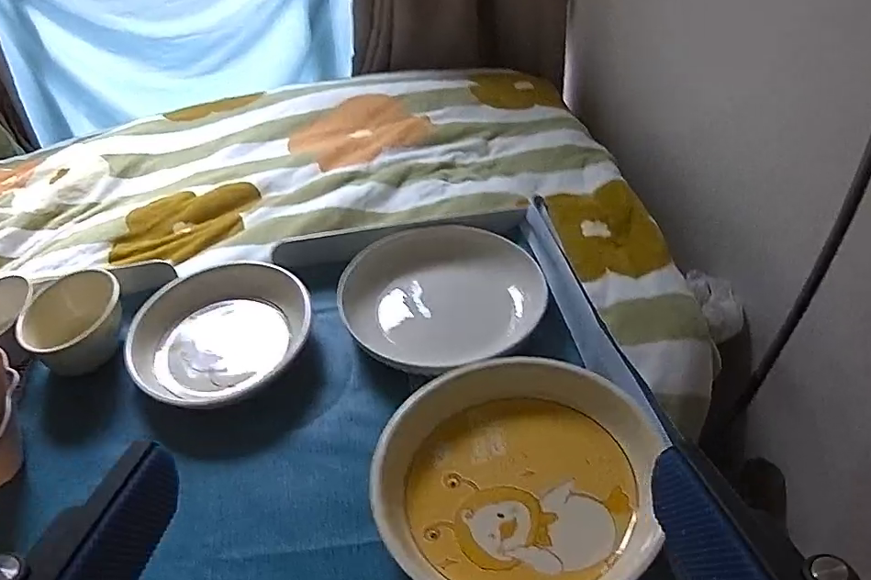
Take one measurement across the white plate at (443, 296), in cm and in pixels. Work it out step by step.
Physical span ≈ 17.6 cm
Opposite edges: (344, 326), (538, 266)
Span in the image = √((538 - 344)² + (326 - 266)²) = 203 px
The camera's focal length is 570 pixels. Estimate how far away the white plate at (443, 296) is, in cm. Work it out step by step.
Distance from the camera = focal length · physical span / span in the image = 570 · 17.6 / 203 = 49.4 cm
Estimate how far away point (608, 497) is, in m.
0.33
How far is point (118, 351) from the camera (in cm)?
48.5
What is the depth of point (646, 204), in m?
1.10
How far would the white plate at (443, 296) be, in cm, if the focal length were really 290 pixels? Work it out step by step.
Distance from the camera = focal length · physical span / span in the image = 290 · 17.6 / 203 = 25.1 cm
